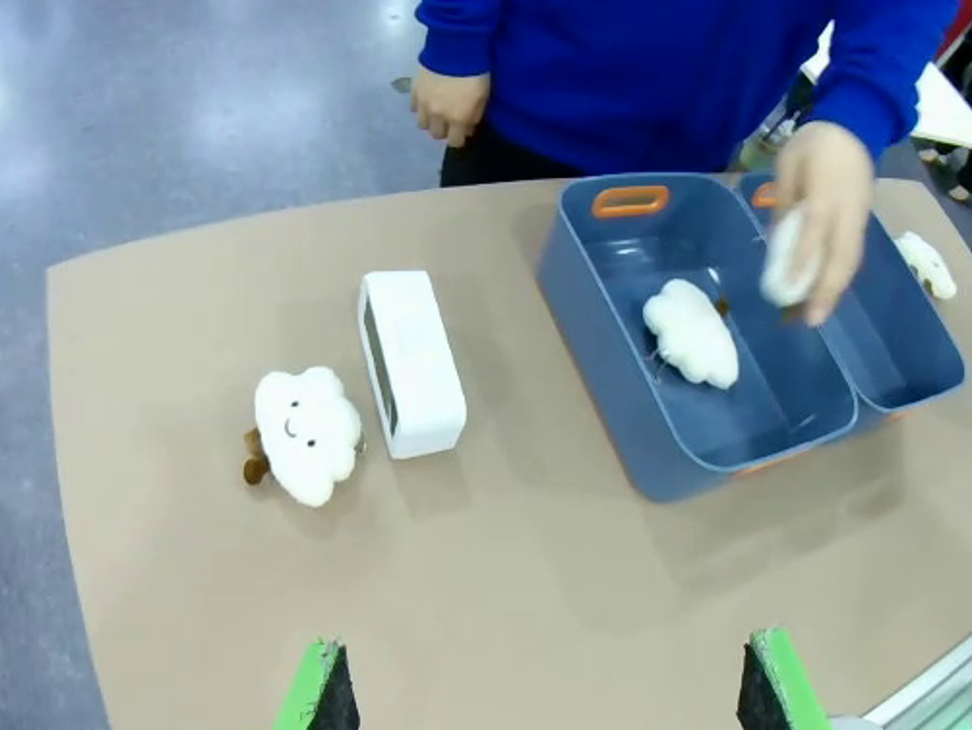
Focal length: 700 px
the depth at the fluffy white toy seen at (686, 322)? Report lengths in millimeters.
591 mm

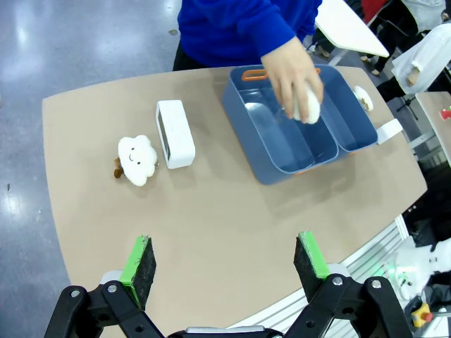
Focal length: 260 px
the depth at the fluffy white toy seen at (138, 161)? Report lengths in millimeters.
455 mm

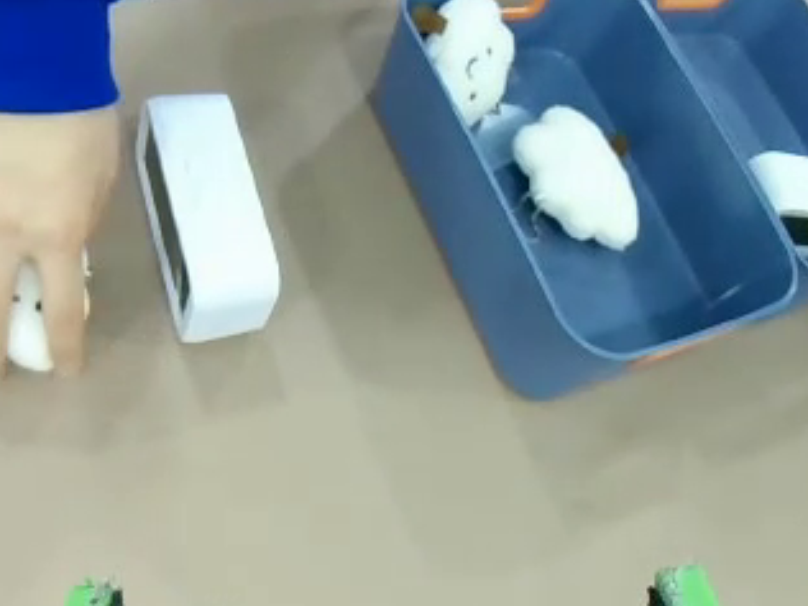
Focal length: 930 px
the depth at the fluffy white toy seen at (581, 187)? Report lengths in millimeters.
589 mm

